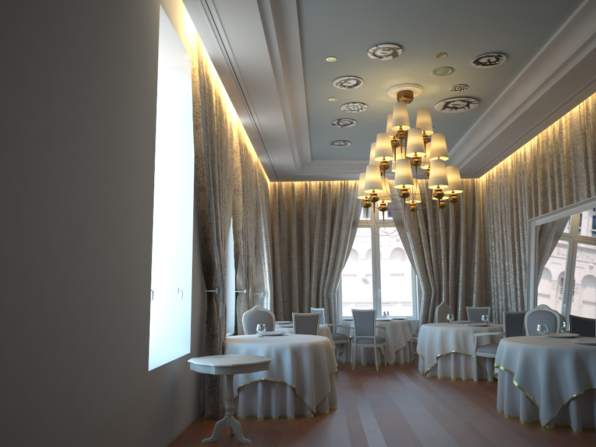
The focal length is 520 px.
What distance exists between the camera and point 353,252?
18941 mm

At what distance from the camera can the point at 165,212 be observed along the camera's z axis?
5.89 metres

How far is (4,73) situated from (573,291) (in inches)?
287

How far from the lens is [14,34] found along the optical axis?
8.17 ft

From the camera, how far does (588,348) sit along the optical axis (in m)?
5.36

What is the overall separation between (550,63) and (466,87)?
1189mm

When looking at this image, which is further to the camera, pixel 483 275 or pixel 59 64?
pixel 483 275

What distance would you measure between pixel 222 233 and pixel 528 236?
5.38m

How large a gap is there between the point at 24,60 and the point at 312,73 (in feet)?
15.6

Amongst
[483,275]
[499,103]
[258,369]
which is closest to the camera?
[258,369]

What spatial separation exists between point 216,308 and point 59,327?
11.2 ft

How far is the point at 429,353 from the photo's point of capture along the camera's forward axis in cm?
873

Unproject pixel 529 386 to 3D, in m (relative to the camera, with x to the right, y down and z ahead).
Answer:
(2.52, 1.77, 5.62)

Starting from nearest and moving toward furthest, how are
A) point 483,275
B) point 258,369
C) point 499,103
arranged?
1. point 258,369
2. point 499,103
3. point 483,275

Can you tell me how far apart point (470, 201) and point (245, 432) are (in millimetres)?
8826

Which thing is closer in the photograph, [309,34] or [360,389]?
[309,34]

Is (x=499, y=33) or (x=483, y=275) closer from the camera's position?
(x=499, y=33)

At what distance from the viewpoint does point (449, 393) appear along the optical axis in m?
7.25

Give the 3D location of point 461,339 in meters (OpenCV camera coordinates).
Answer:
(2.66, 1.88, 8.39)

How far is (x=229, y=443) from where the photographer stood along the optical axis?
16.0 feet

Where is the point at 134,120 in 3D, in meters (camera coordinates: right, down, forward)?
(-1.29, -0.81, 4.07)

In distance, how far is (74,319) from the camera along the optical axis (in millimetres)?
3043

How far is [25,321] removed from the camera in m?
2.54
